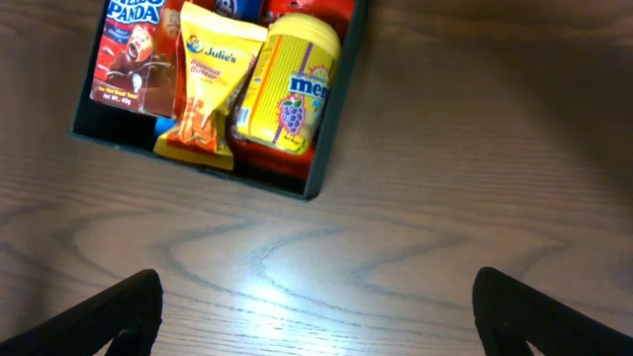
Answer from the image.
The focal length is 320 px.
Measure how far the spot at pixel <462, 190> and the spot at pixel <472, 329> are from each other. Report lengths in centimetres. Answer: It's about 12.7 centimetres.
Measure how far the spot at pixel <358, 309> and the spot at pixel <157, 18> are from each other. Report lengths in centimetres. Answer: It's about 29.4 centimetres.
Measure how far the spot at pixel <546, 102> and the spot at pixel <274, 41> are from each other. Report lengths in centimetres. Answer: It's about 24.5 centimetres.
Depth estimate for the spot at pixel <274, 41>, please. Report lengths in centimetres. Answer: It's about 22.9 centimetres away.
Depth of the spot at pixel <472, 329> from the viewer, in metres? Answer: I'd estimate 0.288 metres.
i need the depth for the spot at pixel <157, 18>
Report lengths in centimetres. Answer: Roughly 23.3 centimetres from the viewpoint.
